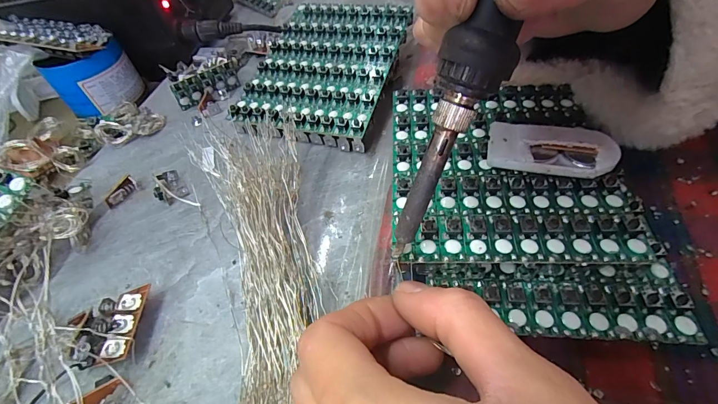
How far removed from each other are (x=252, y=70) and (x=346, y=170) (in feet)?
0.48

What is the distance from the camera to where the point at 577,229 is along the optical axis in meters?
0.14

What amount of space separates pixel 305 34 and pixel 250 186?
0.15 metres

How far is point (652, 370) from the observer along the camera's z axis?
0.452ft

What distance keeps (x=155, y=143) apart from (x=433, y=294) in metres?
0.22

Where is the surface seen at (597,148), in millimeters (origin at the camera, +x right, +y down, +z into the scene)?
(100, -22, 155)

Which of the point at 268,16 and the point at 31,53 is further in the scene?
the point at 268,16

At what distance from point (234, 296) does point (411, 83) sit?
18.4 centimetres

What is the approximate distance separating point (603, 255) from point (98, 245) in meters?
0.24

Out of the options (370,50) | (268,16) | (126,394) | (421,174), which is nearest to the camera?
(421,174)

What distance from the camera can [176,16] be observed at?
0.971 feet

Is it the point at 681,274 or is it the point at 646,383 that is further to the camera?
the point at 681,274

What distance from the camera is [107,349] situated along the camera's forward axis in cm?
15.4

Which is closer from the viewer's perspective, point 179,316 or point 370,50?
point 179,316

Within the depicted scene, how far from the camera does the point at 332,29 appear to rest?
273 mm

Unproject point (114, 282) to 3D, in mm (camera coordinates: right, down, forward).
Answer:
(-122, 40, 185)

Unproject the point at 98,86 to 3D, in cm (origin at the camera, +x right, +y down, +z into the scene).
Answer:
(-18.8, -8.3, 26.8)

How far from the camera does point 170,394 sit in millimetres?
149

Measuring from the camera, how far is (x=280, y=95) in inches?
9.61

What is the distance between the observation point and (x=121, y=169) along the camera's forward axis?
0.783 feet

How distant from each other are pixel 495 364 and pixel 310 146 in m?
0.18

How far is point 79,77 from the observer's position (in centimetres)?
25.8

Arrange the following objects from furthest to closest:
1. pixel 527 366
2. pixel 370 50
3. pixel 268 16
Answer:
1. pixel 268 16
2. pixel 370 50
3. pixel 527 366
